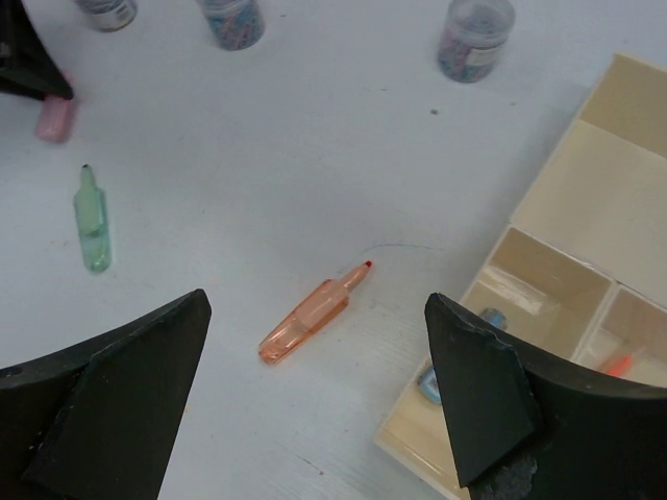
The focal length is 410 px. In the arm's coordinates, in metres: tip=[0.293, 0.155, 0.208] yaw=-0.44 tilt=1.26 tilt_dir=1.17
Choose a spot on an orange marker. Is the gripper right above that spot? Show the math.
Orange marker: at (329, 297)
Spot straight below the gripper: (353, 361)
Error right in the image ≈ -0.018 m
Error up in the image ≈ 0.050 m
Image right, in the arm's axes = (cos(yaw), sin(yaw)) = (cos(-0.44), sin(-0.44)) = (0.905, -0.426)
Image up, in the arm's axes = (-sin(yaw), cos(yaw)) = (0.426, 0.905)
Move = error right * image right + error up * image up = -0.018 * (0.905, -0.426) + 0.050 * (0.426, 0.905) = (0.005, 0.053) m
Goal = tip + move = (0.293, 0.155) + (0.005, 0.053) = (0.298, 0.208) m
Distance to move = sqrt(0.005^2 + 0.053^2) = 0.053 m
Lined up (within 0.02 m)? 0.053 >= 0.02, so no
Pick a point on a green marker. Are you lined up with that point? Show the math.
Green marker: at (89, 198)
Spot straight below the gripper: (353, 361)
Error right in the image ≈ -0.250 m
Error up in the image ≈ 0.152 m
Image right, in the arm's axes = (cos(yaw), sin(yaw)) = (cos(-0.44), sin(-0.44)) = (0.905, -0.426)
Image up, in the arm's axes = (-sin(yaw), cos(yaw)) = (0.426, 0.905)
Move = error right * image right + error up * image up = -0.250 * (0.905, -0.426) + 0.152 * (0.426, 0.905) = (-0.161, 0.244) m
Goal = tip + move = (0.293, 0.155) + (-0.161, 0.244) = (0.132, 0.399) m
Distance to move = sqrt((-0.161)^2 + 0.244^2) = 0.292 m
Lined up (within 0.02 m)? 0.292 >= 0.02, so no
